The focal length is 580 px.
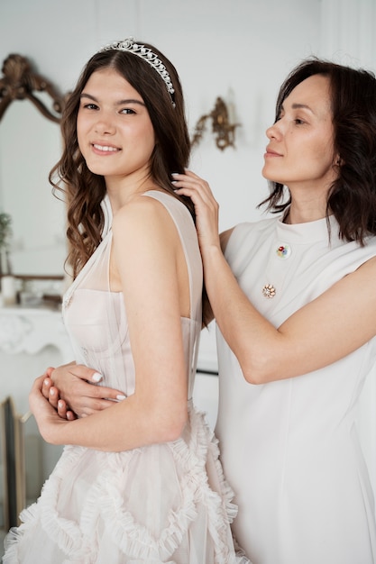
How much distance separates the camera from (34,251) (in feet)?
12.6

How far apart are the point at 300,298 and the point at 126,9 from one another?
258 cm

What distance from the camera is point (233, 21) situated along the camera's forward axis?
3055 millimetres

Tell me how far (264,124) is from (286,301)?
1.81 metres

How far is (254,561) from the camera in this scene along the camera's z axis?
145 cm

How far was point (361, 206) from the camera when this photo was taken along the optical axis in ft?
4.72

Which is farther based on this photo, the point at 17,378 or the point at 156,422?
the point at 17,378

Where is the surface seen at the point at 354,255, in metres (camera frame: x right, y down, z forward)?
(0.41, -0.07, 1.41)

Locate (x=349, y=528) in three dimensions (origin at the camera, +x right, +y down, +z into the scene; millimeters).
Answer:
(390, 596, 1392)

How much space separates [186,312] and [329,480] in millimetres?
534

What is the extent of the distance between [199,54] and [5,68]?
134 cm

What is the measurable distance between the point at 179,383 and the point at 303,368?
1.06 feet

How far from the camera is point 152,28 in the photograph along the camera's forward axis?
3281mm

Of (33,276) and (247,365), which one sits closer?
(247,365)

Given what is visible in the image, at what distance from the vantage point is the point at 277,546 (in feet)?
4.61

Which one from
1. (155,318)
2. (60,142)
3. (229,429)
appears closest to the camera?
(155,318)

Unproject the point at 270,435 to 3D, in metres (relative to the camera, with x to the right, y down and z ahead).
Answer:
(0.20, 0.38, 1.42)

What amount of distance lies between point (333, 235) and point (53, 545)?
1.00 metres

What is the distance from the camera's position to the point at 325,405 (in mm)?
1403

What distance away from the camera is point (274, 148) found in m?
1.54

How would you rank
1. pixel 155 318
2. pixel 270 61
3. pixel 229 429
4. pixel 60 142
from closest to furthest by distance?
1. pixel 155 318
2. pixel 229 429
3. pixel 270 61
4. pixel 60 142

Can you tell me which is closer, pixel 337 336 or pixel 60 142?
pixel 337 336

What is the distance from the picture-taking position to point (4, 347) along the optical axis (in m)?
3.93
